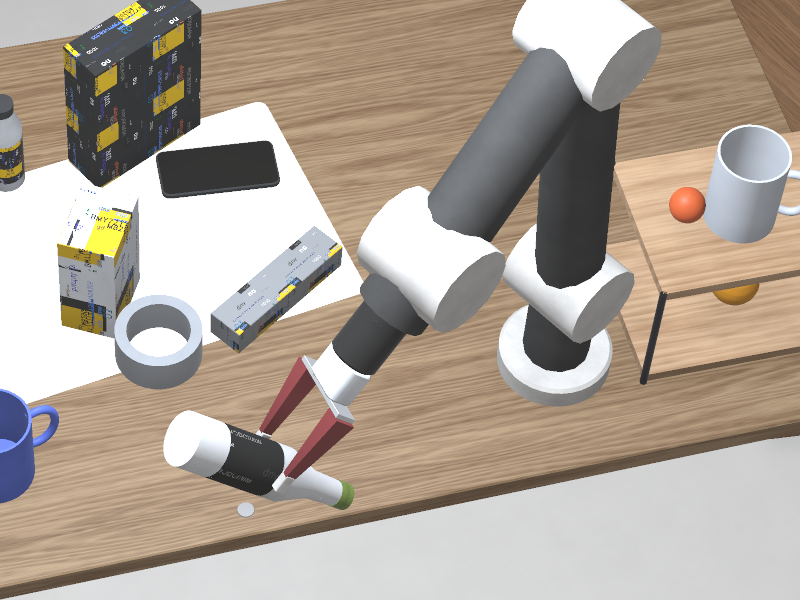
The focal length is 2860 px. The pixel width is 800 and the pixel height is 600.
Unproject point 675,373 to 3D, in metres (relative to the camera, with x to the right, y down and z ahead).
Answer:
(0.331, 0.088, 3.433)

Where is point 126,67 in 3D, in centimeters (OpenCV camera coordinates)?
(-32.6, -27.7, 340.9)

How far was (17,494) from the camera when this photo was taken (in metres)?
3.273

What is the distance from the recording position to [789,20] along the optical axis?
4544mm

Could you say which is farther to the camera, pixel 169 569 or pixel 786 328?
pixel 169 569

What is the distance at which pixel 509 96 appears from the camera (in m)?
2.896

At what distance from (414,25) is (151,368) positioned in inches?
26.33

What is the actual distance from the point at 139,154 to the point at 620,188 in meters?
0.614

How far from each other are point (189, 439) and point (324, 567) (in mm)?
1209

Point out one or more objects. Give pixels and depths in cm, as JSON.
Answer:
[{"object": "ball", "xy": [687, 205], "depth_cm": 331.7}, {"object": "box", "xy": [132, 86], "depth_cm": 344.6}]

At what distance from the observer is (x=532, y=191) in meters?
3.590

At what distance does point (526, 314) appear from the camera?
3.433 meters

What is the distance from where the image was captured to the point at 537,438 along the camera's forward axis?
3.371 metres

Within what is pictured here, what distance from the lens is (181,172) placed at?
3.562m

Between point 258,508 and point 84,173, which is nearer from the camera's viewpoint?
point 258,508

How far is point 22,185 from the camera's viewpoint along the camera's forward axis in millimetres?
3544

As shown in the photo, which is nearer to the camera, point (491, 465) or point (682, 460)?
point (491, 465)

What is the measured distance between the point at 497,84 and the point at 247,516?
2.402ft
